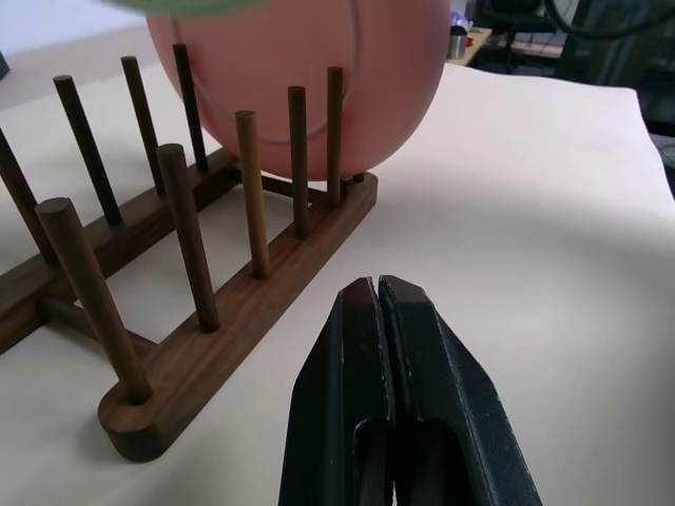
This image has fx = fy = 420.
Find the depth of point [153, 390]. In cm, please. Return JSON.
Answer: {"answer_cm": 15.0}
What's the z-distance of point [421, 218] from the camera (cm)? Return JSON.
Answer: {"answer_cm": 27.5}
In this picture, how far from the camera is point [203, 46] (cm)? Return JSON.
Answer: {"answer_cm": 24.0}
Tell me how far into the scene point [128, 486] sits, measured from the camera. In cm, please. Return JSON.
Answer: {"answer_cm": 13.9}
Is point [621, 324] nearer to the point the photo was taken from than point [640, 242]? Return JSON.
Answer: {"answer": true}
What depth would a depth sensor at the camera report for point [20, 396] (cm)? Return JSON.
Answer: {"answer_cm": 16.5}
